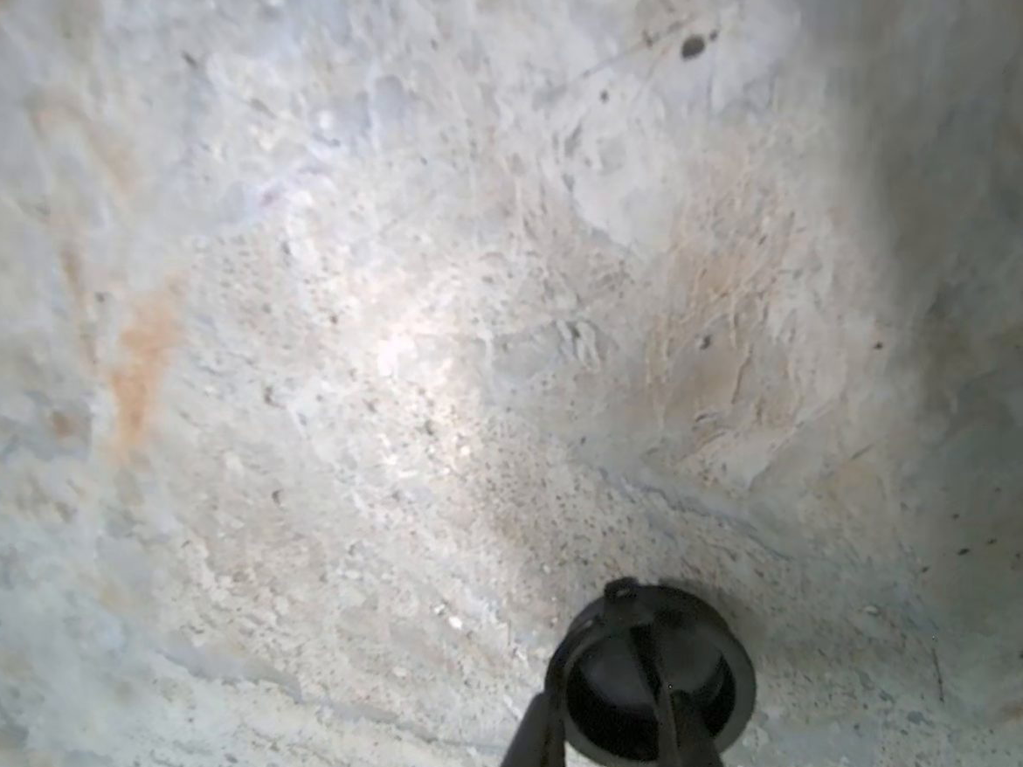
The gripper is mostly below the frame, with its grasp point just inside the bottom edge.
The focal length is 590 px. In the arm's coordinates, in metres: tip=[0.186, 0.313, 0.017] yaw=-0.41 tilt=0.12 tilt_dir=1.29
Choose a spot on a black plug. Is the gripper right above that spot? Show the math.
Black plug: pixel (651, 672)
Spot straight below the gripper: (601, 682)
Offset right in the picture ≈ 0.008 m
Offset up in the picture ≈ 0.004 m
Picture right, in the arm's axes = (cos(yaw), sin(yaw)) = (cos(-0.41), sin(-0.41)) = (0.917, -0.399)
Picture up, in the arm's axes = (-sin(yaw), cos(yaw)) = (0.399, 0.917)
Move = offset right · picture right + offset up · picture up = 0.008 · (0.917, -0.399) + 0.004 · (0.399, 0.917) = (0.009, 0.000) m
Target = tip + move = (0.186, 0.313) + (0.009, 0.000) = (0.195, 0.313) m
Length of the move = √(0.009² + 0.000²) = 0.009 m
Lined up (within 0.02 m)? 0.009 < 0.02, so yes
